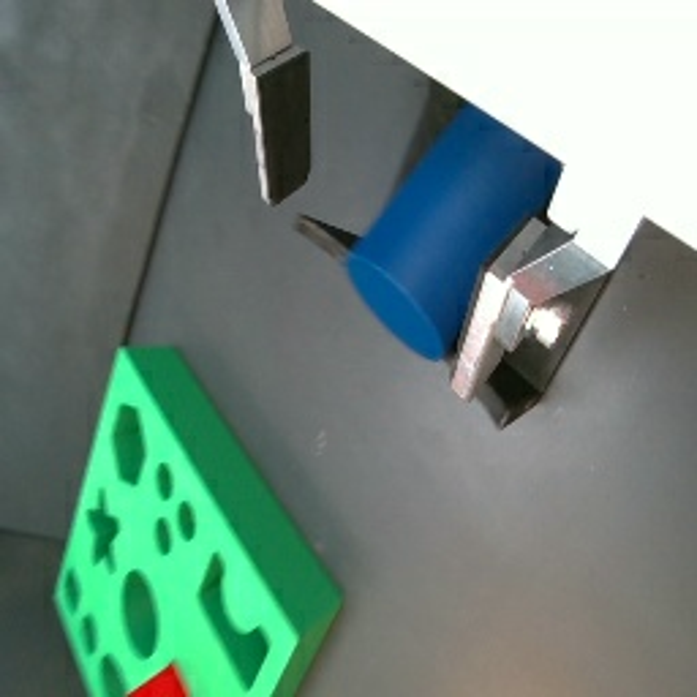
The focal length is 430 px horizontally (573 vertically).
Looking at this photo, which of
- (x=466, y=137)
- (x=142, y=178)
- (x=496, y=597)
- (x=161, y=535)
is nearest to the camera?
(x=466, y=137)

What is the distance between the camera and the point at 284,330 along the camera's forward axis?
0.315m

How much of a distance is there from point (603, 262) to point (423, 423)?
0.171 meters

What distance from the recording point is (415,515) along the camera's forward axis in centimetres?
25.8

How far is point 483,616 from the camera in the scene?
23.5cm

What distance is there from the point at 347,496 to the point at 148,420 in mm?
162

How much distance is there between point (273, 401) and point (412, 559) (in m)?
0.131

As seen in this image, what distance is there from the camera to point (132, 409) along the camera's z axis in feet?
1.192

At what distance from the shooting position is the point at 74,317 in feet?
1.351

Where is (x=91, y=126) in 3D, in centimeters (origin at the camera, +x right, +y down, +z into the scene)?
(-21.1, -14.3, 35.7)

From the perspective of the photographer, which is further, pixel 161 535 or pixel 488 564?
pixel 161 535

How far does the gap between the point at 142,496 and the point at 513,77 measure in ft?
1.123

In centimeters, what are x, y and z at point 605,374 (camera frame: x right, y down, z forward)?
(12.7, 0.8, 20.2)

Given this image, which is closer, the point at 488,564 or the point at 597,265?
the point at 597,265

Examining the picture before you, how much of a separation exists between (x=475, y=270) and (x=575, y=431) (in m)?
0.094

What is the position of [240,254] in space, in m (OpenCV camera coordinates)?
(-0.079, -0.058, 0.340)

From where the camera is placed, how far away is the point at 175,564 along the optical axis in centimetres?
31.1

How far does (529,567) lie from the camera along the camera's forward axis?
0.222 metres

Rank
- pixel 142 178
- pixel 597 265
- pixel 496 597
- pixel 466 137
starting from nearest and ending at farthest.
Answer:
pixel 597 265, pixel 466 137, pixel 496 597, pixel 142 178

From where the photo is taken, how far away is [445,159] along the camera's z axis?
177 millimetres

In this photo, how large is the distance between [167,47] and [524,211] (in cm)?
31.2

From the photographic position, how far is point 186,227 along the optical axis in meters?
0.378

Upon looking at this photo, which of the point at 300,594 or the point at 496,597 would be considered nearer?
the point at 496,597
